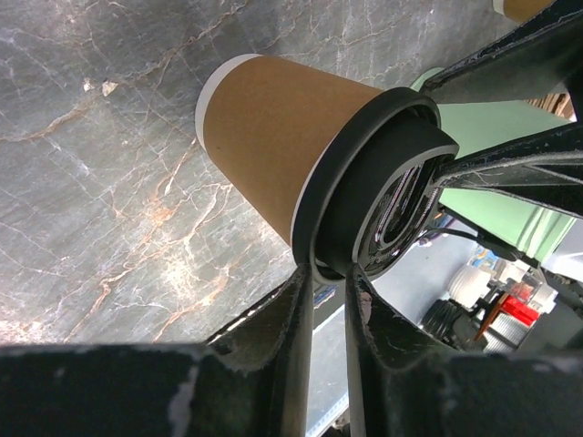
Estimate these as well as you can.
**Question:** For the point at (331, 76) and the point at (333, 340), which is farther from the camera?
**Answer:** the point at (333, 340)

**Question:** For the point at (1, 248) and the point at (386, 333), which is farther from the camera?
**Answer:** the point at (1, 248)

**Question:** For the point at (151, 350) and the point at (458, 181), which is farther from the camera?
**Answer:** the point at (458, 181)

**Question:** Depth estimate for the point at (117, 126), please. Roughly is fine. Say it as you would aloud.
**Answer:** seven inches

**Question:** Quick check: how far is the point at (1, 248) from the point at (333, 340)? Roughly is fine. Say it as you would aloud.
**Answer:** sixteen inches

